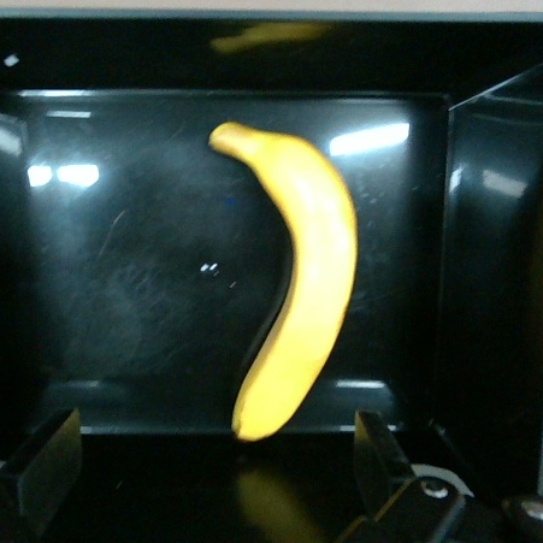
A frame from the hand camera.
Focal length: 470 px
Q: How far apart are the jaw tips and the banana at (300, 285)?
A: ~111 mm
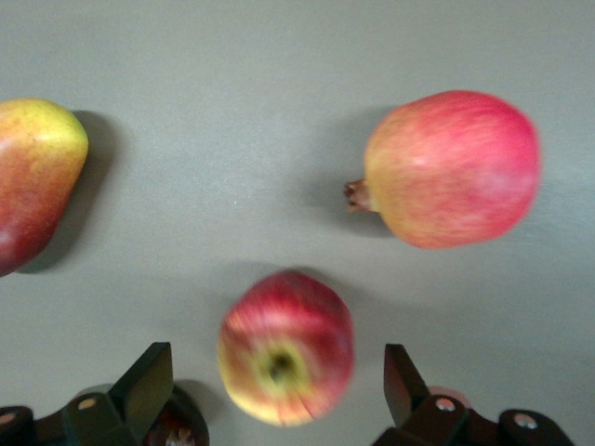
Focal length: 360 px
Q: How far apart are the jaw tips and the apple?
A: ~9 mm
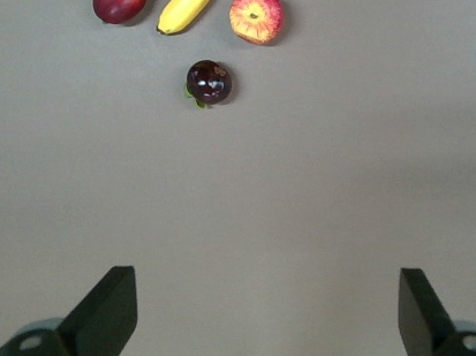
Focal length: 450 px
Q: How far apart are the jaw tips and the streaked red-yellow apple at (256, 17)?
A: ~445 mm
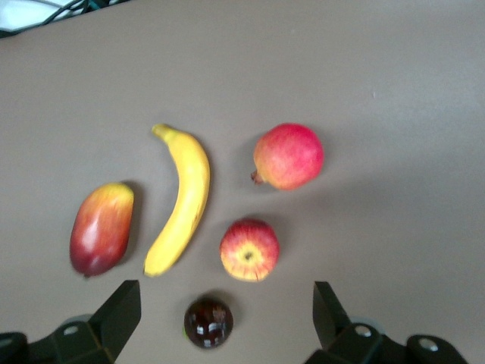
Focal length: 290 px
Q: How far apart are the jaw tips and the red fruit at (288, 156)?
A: ~176 mm
